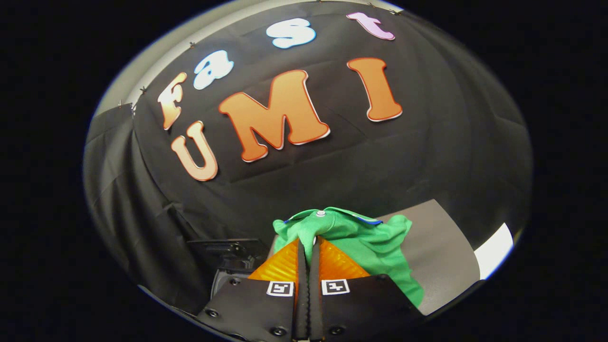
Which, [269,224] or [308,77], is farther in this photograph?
[269,224]

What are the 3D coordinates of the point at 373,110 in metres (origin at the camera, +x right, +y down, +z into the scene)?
(0.196, -0.220, 0.394)

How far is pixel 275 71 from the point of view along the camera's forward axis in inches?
13.86

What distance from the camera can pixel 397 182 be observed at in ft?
1.60

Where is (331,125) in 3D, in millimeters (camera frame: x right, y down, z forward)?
(67, -163, 422)

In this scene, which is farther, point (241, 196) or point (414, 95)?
point (241, 196)

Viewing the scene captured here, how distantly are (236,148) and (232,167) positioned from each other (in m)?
0.08

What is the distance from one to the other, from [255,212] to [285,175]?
239 mm

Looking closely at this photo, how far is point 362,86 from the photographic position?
0.36m

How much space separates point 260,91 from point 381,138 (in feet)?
1.34

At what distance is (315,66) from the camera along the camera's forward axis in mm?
339

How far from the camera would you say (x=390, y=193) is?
1.672 feet

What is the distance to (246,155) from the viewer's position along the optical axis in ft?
1.58

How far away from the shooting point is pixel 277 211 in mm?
575

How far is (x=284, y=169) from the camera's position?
0.49m

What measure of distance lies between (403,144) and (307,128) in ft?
1.06
